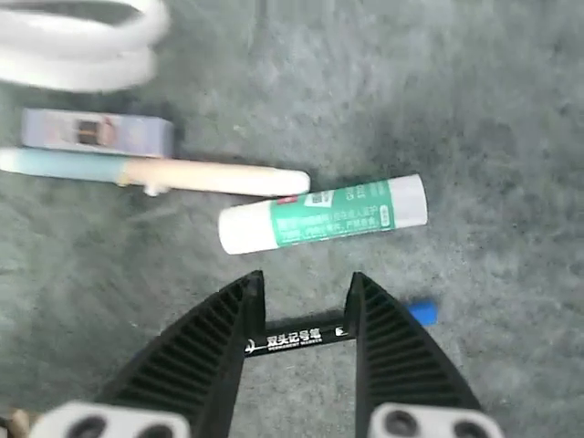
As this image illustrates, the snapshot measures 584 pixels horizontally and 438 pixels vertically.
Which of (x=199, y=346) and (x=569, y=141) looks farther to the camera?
(x=569, y=141)

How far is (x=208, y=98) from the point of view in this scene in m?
0.177

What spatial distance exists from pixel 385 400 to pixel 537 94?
13.3 centimetres

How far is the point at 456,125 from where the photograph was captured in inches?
6.41

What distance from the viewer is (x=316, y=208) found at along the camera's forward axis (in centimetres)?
16.0

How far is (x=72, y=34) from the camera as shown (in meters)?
0.181

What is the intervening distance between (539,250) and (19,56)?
23.9cm

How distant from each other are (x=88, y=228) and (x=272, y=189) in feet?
0.311

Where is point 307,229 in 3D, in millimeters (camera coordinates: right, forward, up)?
(3, 163, -4)

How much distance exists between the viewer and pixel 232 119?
6.96 inches

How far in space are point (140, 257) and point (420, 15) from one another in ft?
0.523

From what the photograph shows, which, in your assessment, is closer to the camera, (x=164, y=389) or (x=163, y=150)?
(x=164, y=389)

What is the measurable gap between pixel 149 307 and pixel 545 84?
0.195m

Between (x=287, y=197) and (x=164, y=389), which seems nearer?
(x=164, y=389)

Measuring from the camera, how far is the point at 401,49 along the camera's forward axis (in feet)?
0.531

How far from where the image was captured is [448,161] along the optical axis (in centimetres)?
16.6

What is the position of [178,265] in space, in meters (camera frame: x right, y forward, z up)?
(-0.057, 0.193, -0.021)

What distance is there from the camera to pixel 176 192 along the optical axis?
0.611 ft

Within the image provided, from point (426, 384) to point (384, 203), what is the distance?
0.262ft

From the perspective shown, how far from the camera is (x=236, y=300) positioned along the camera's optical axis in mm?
118

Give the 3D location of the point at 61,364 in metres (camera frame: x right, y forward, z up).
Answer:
(-0.123, 0.214, -0.075)
